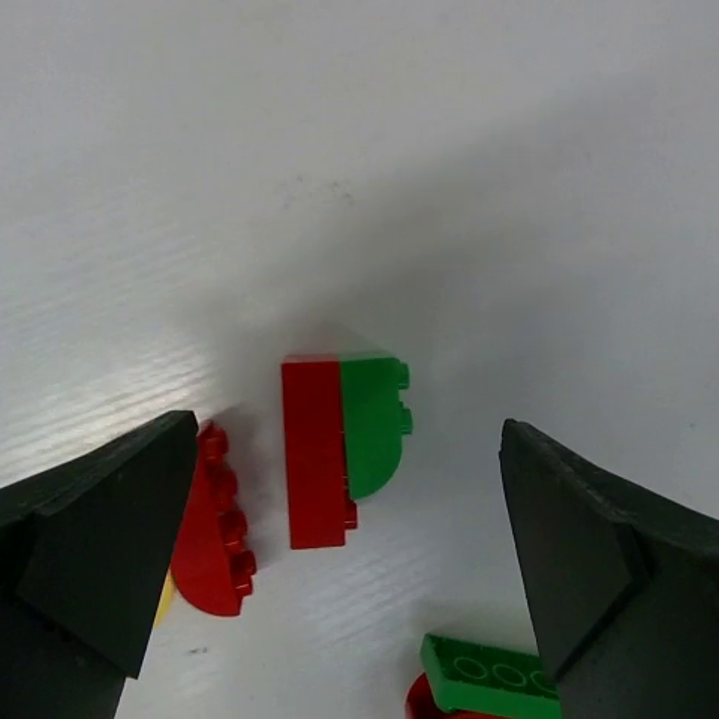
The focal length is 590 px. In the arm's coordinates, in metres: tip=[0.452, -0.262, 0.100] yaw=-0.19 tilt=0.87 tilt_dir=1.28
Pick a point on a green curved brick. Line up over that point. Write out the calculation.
Green curved brick: pixel (376, 420)
Going straight down, the gripper lands at: (334, 412)
Offset right in the image ≈ 0.014 m
Offset up in the image ≈ -0.002 m
Image right, in the arm's axes = (cos(yaw), sin(yaw)) = (cos(-0.19), sin(-0.19)) = (0.982, -0.189)
Image up, in the arm's axes = (-sin(yaw), cos(yaw)) = (0.189, 0.982)
Move = offset right × image right + offset up × image up = 0.014 × (0.982, -0.189) + (-0.002) × (0.189, 0.982) = (0.013, -0.005) m
Goal = tip + move = (0.452, -0.262) + (0.013, -0.005) = (0.465, -0.267) m
Length of the move = √(0.013² + (-0.005)²) = 0.014 m
Lined up before moving (within 0.02 m)? 0.014 < 0.02, so yes
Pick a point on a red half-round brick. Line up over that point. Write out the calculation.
Red half-round brick: pixel (211, 525)
Going straight down, the gripper lands at: (334, 412)
Offset right in the image ≈ -0.041 m
Offset up in the image ≈ -0.037 m
Image right, in the arm's axes = (cos(yaw), sin(yaw)) = (cos(-0.19), sin(-0.19)) = (0.982, -0.189)
Image up, in the arm's axes = (-sin(yaw), cos(yaw)) = (0.189, 0.982)
Move = offset right × image right + offset up × image up = -0.041 × (0.982, -0.189) + (-0.037) × (0.189, 0.982) = (-0.047, -0.029) m
Goal = tip + move = (0.452, -0.262) + (-0.047, -0.029) = (0.405, -0.291) m
Length of the move = √((-0.047)² + (-0.029)²) = 0.055 m
Lined up before moving (within 0.02 m)? 0.055 ≥ 0.02, so no
